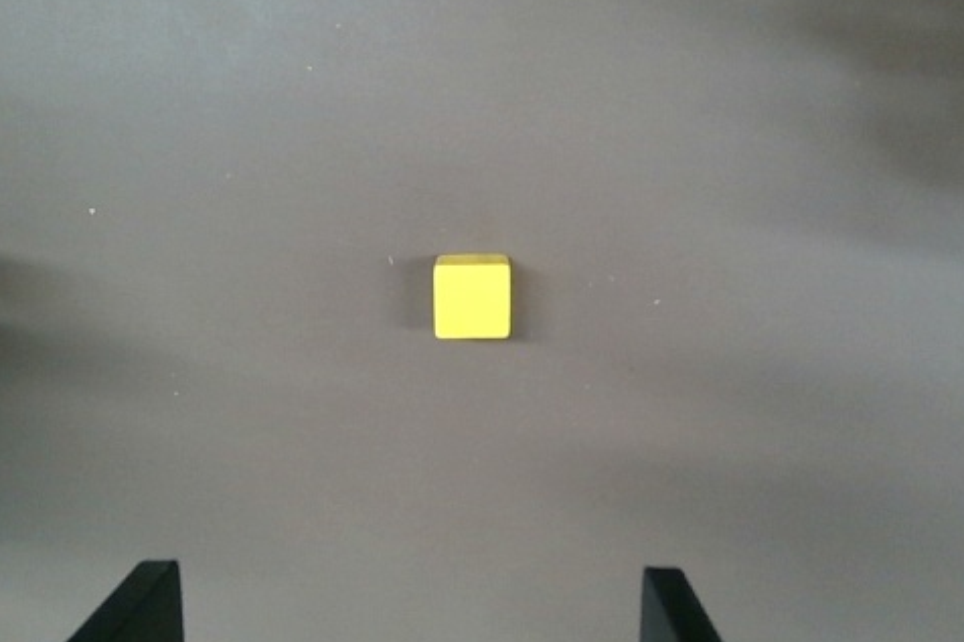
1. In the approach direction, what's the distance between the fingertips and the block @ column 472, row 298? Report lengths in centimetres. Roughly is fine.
36
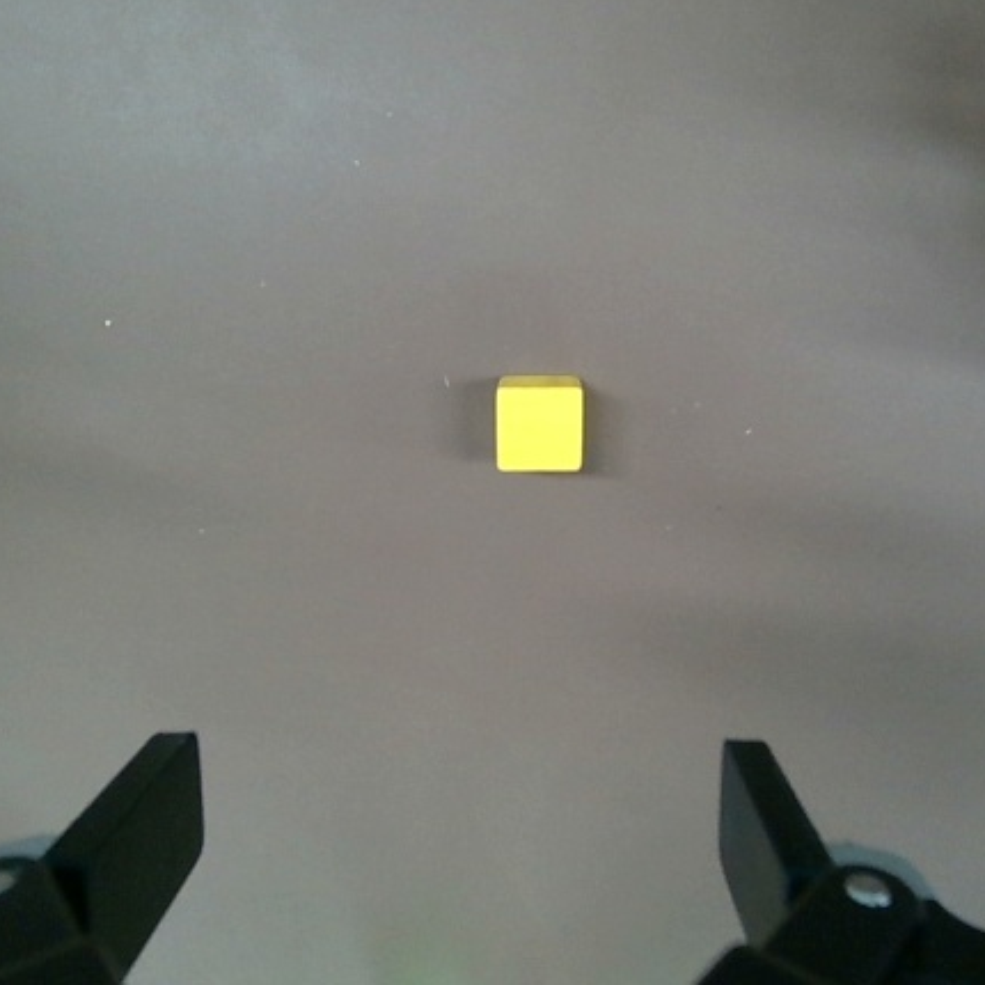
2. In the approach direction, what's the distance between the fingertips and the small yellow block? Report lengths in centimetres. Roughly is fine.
36
